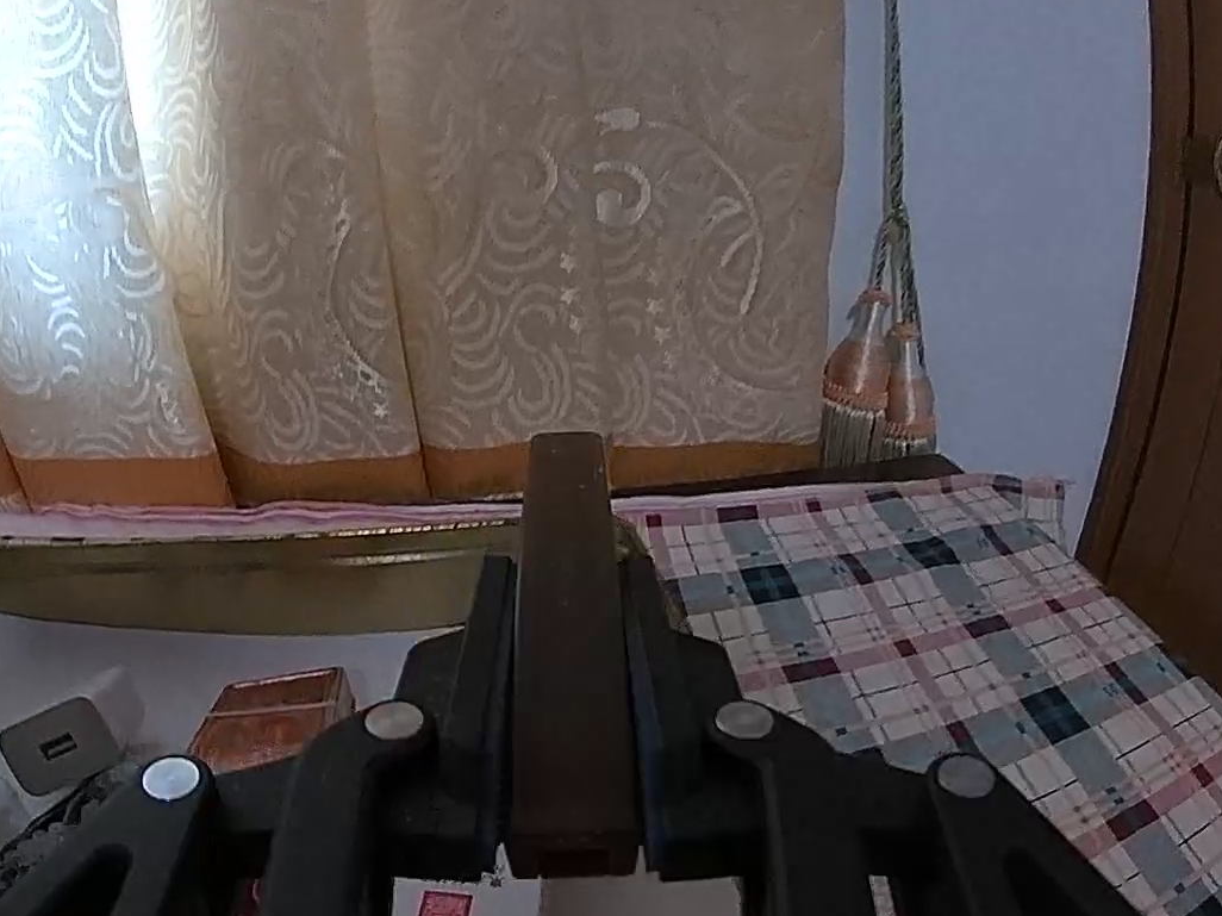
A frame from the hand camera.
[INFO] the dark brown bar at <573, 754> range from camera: 78 mm
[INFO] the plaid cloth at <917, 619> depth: 260 mm
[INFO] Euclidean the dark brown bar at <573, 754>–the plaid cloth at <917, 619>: 237 mm
